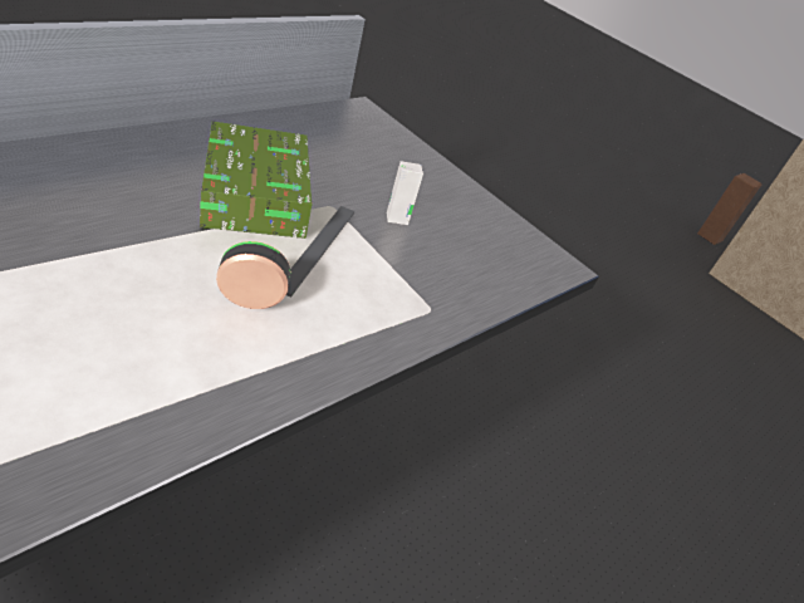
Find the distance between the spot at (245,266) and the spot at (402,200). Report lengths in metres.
0.325
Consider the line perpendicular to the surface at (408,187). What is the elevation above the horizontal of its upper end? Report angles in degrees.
0
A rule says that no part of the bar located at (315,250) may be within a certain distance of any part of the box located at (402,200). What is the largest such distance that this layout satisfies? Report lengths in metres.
0.054
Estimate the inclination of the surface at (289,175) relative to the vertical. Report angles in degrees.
90
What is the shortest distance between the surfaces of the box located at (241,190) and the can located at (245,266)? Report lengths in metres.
0.121
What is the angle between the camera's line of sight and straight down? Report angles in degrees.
51
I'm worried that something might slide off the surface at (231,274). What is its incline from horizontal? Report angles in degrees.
90
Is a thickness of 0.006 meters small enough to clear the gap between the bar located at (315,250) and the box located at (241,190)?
Yes
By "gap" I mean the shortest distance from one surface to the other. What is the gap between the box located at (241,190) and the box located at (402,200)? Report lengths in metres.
0.132
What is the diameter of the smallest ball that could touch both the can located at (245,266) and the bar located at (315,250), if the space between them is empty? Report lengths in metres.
0.012
